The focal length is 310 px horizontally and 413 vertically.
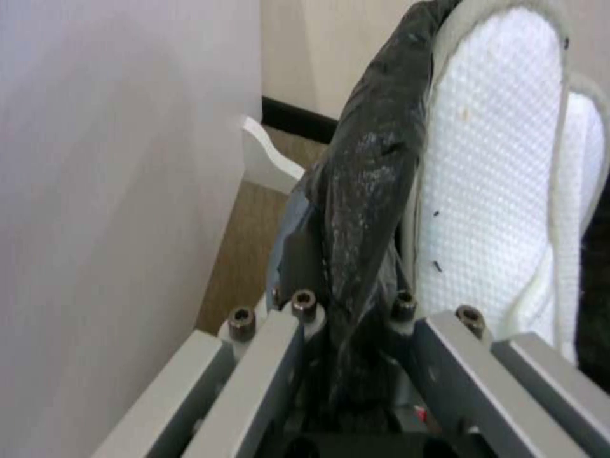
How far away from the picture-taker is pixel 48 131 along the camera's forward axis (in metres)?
0.155

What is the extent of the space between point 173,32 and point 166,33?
1.2 centimetres

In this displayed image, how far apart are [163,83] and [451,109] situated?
21.5 cm

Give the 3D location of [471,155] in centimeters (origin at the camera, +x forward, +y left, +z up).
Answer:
(13.4, -7.2, 2.3)

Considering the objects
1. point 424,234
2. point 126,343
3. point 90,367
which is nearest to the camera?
point 424,234

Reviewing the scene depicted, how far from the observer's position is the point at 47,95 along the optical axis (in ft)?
0.494

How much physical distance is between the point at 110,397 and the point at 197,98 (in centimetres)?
21.7

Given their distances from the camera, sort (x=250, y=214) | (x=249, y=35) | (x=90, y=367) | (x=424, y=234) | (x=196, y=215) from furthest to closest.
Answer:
(x=250, y=214) → (x=249, y=35) → (x=196, y=215) → (x=90, y=367) → (x=424, y=234)

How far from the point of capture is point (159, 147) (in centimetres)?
26.1

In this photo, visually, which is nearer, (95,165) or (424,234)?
(424,234)

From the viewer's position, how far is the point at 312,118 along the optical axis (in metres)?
0.607

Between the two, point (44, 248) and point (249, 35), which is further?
point (249, 35)

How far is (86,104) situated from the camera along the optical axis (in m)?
0.175

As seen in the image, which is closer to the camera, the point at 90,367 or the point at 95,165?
the point at 95,165

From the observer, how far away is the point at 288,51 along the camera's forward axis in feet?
1.733

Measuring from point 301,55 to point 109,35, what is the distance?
38.5cm

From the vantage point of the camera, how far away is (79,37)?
0.530 ft

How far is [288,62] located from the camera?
0.544 m

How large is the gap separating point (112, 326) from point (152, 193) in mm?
85

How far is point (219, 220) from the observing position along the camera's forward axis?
1.545 ft

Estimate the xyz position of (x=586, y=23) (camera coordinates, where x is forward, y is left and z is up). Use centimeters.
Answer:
(39.5, -35.7, 19.2)

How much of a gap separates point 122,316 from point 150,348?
0.076 m

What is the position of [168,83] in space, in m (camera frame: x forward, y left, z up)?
(0.253, 0.110, 0.087)
